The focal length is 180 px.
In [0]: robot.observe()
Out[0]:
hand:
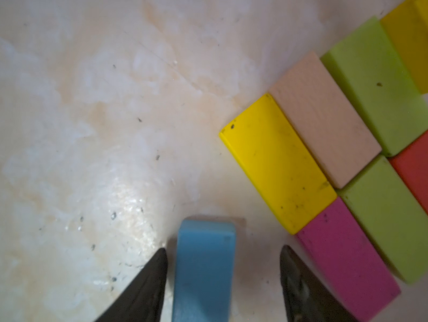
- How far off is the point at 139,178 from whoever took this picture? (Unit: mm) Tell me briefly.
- Looks like 98 millimetres.
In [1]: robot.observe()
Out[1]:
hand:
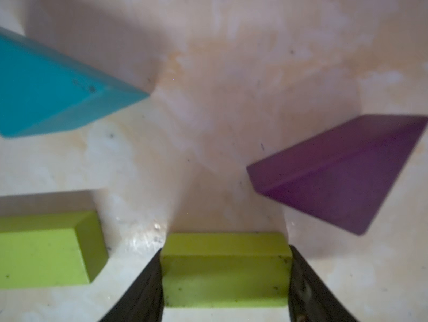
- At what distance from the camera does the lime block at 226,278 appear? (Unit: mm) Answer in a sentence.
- The camera is 82 millimetres from the lime block at 226,278.
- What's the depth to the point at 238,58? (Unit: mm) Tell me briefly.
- About 78 millimetres.
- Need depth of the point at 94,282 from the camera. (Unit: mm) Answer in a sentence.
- The point at 94,282 sits about 109 millimetres away.
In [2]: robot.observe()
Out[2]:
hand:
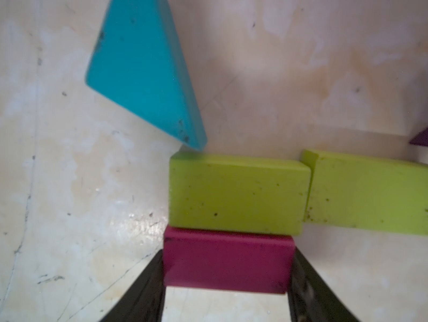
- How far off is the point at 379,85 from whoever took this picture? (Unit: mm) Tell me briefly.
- Around 82 millimetres.
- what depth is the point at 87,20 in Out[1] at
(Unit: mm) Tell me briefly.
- Around 76 millimetres.
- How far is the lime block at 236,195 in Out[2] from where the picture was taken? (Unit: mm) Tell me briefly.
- About 78 millimetres.
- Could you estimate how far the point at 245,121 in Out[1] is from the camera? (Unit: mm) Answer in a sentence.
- The point at 245,121 in Out[1] sits about 84 millimetres away.
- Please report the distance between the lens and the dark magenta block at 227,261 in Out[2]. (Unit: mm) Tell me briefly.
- Close to 85 millimetres.
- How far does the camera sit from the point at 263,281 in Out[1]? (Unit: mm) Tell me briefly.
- Roughly 82 millimetres from the viewpoint.
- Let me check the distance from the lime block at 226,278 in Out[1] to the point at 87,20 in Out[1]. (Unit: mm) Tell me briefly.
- Best guess: 120 millimetres.
